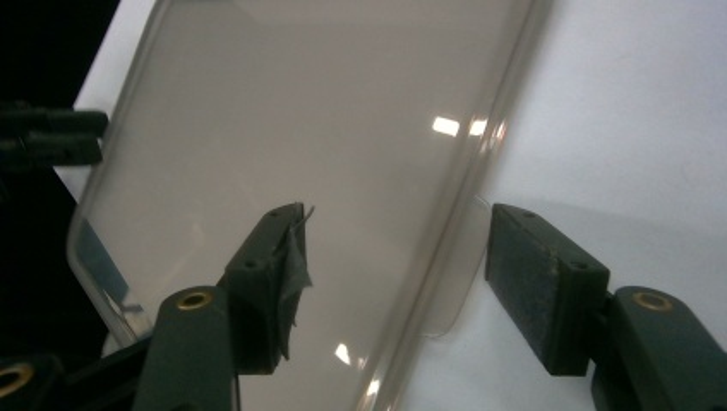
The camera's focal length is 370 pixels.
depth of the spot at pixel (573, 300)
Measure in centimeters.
7.0
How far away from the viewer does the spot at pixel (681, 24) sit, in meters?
0.117
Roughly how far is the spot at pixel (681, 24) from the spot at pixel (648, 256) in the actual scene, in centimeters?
7.4
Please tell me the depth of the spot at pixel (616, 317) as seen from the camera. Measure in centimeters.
6.5
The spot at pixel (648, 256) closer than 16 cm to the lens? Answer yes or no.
Yes.
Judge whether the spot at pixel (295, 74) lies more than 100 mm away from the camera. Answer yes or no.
Yes.
